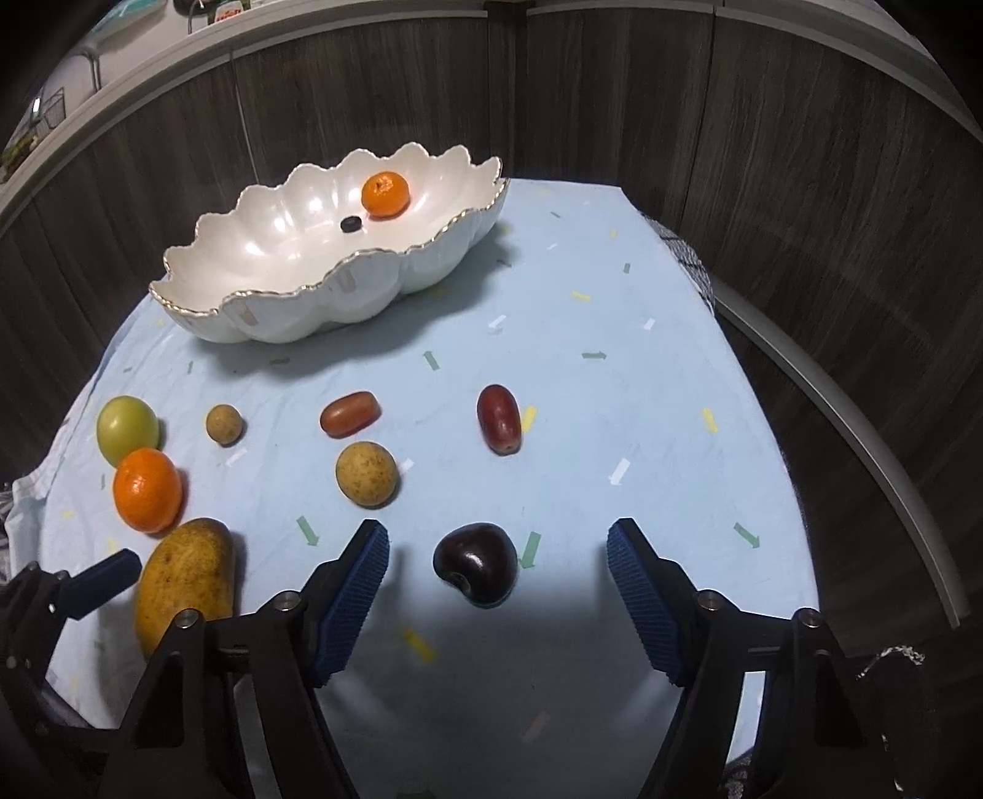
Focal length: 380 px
Prompt: To get the cloth near column 540, row 694 over to the white scalloped bowl near column 271, row 270, would it have to move closer to the camera or farther from the camera?
Response: Farther.

Prompt: Ignoring left and right, is the cloth near column 540, row 694 up or down from the white scalloped bowl near column 271, row 270 in the picture?
Response: Down.

Prompt: Getting the dark cherry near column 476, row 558 to the white scalloped bowl near column 271, row 270 means moving it which way on screen, right or left?
Response: Left.

Prompt: If the white scalloped bowl near column 271, row 270 were slid to the dark cherry, which way would it move in the image, down or up?
Response: Down.

Prompt: Looking at the dark cherry, would the white scalloped bowl near column 271, row 270 have to come closer to the camera or go farther from it to end up there?
Response: Closer.

